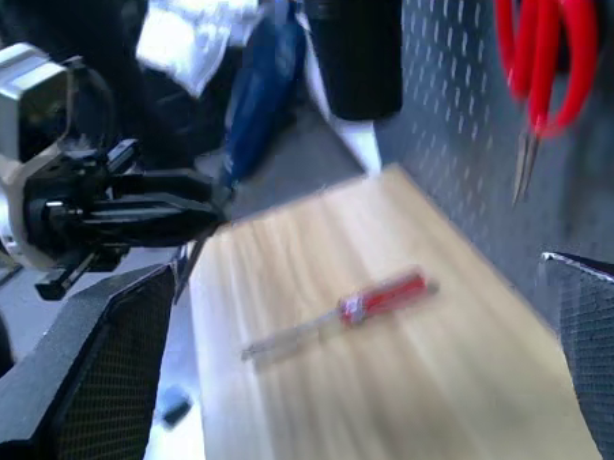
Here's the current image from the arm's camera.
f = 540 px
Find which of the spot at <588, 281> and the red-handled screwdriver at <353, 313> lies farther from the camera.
the red-handled screwdriver at <353, 313>

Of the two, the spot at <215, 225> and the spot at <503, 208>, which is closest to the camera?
the spot at <215, 225>

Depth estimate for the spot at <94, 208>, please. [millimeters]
about 324 millimetres

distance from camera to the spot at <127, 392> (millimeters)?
about 76 millimetres

